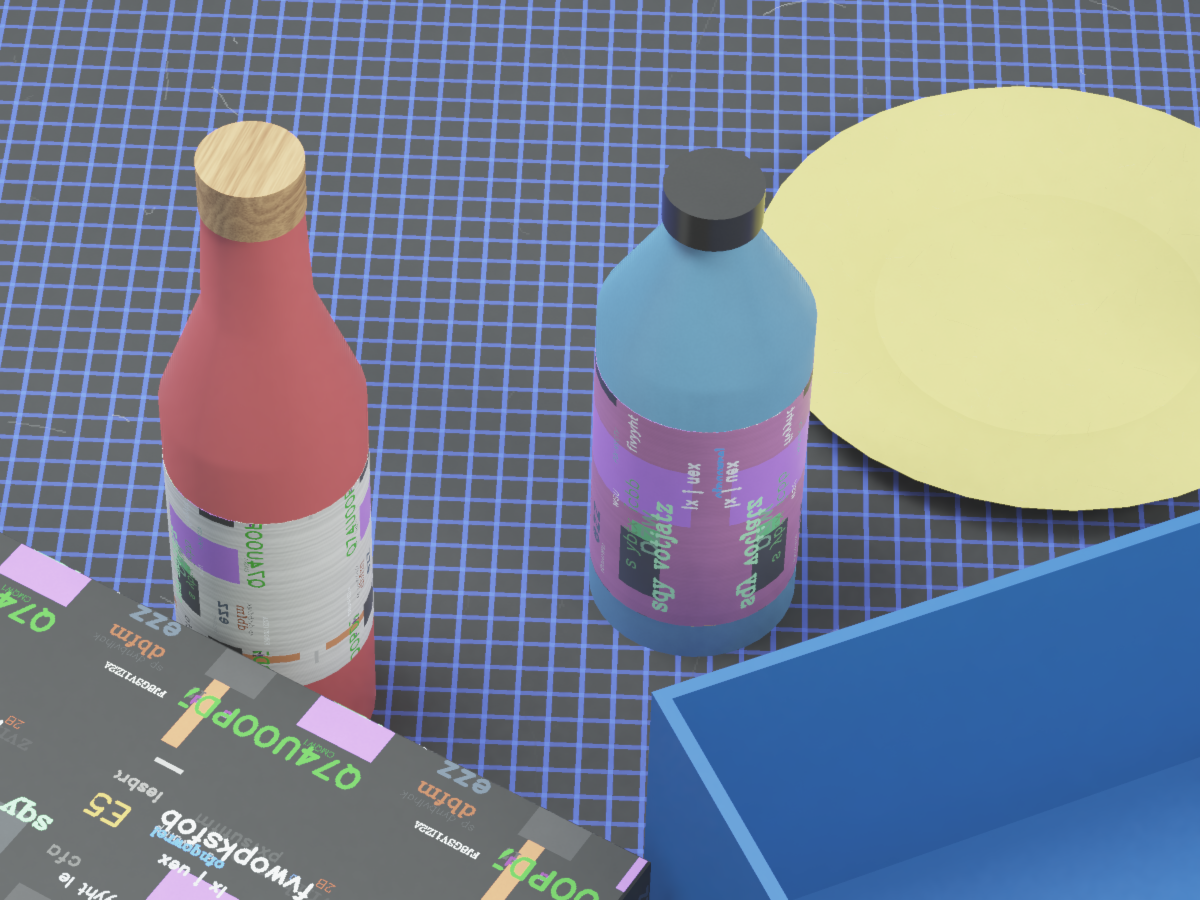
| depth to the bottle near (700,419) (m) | 1.25 |
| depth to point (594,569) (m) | 1.34 |
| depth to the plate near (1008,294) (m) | 1.44 |
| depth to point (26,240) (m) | 1.45 |
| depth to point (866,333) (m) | 1.42 |
